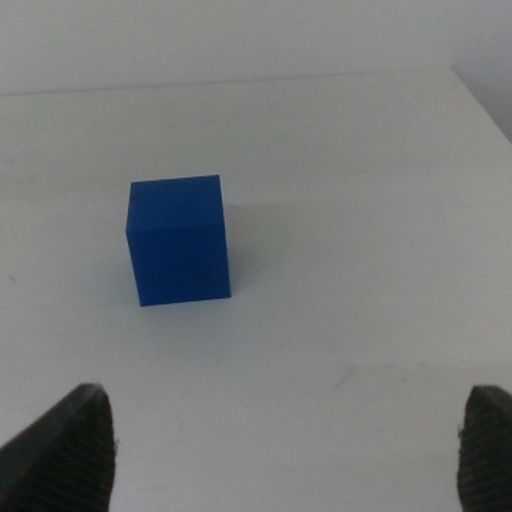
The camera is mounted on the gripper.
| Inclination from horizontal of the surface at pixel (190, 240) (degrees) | 88 |
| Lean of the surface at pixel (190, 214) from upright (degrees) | 87 |
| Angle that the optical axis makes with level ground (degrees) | 36 |
